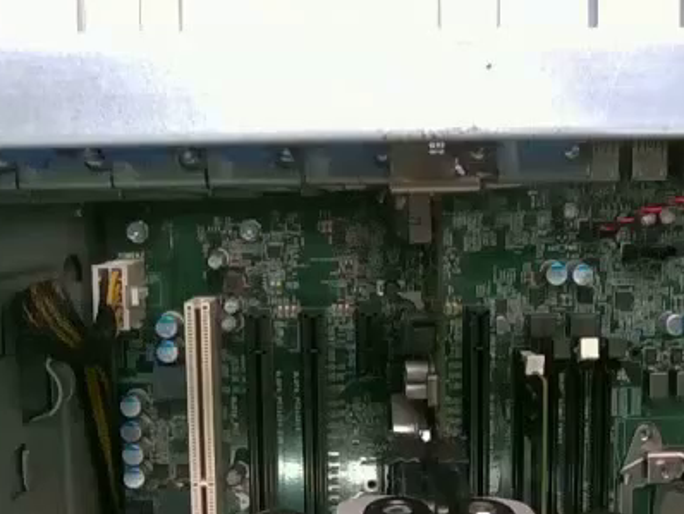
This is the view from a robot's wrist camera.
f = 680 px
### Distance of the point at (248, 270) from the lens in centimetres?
About 25.7 centimetres

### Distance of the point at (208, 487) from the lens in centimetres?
About 25.1 centimetres

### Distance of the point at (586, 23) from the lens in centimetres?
About 26.6 centimetres

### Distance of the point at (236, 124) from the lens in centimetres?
About 10.4 centimetres

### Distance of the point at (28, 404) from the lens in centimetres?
About 21.0 centimetres

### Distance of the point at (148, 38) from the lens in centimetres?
About 10.3 centimetres

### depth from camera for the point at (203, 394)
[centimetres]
About 24.9 centimetres

